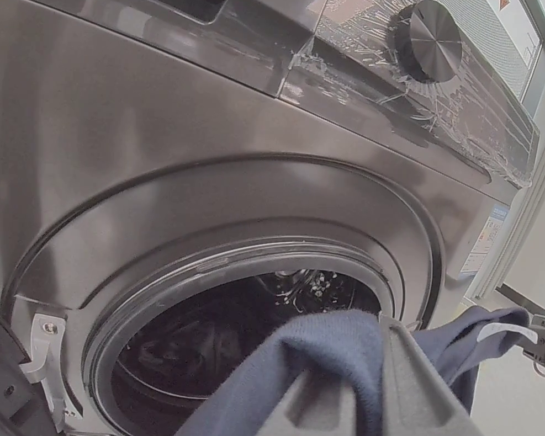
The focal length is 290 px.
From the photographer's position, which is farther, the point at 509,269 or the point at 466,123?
the point at 509,269

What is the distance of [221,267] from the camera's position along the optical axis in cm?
19.7

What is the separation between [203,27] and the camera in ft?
0.396

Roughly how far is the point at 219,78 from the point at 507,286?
2662mm

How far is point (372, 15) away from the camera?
5.31 inches

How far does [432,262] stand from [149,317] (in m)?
0.278

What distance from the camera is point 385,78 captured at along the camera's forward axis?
0.503 feet

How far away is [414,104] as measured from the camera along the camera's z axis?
0.560 feet

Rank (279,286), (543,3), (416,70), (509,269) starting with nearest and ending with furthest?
(416,70)
(279,286)
(543,3)
(509,269)

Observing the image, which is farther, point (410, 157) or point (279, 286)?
point (279, 286)

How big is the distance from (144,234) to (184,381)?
307mm

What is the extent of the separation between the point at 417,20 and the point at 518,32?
1920mm

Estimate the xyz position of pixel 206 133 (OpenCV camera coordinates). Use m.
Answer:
(-0.036, -0.043, 0.150)

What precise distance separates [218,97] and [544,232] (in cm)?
256.1

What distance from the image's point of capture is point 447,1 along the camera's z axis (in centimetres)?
85.6

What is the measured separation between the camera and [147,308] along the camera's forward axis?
0.632ft

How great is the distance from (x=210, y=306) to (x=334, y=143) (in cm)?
39.9

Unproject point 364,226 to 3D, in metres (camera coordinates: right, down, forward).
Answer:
(0.076, 0.008, 0.232)

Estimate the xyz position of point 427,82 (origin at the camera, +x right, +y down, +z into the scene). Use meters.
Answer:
(0.101, -0.091, 0.159)

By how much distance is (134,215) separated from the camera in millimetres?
166

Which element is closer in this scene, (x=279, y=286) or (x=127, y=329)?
(x=127, y=329)

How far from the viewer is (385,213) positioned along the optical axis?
0.757 ft

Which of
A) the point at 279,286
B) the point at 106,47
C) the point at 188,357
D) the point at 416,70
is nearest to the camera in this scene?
the point at 106,47
